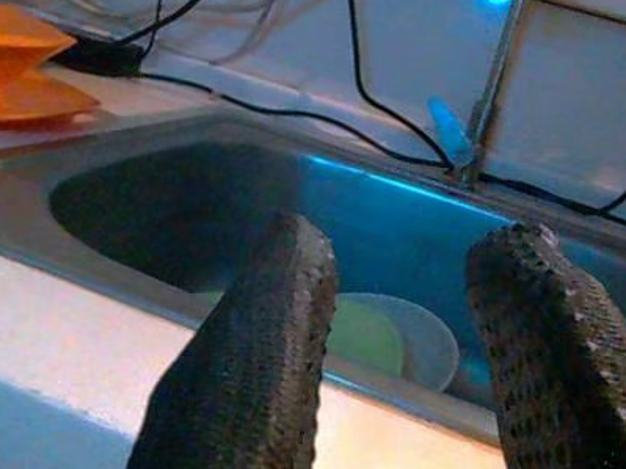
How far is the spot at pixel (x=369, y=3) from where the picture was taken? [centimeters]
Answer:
66 cm from the camera.
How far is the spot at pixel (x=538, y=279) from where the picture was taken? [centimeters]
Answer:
8 cm from the camera.
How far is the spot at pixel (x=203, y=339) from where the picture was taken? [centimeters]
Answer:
8 cm from the camera.
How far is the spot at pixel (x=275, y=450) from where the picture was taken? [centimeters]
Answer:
6 cm from the camera.
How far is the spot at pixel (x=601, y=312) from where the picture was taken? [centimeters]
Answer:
7 cm from the camera.
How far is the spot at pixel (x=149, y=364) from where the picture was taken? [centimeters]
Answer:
24 cm from the camera.
